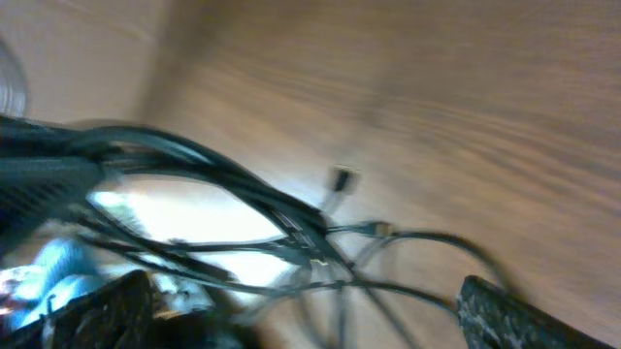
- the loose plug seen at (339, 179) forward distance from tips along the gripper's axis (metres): 0.25
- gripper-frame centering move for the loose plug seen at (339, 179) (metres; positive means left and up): -0.03, -0.08
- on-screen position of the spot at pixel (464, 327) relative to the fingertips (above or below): below
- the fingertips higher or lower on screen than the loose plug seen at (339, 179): lower
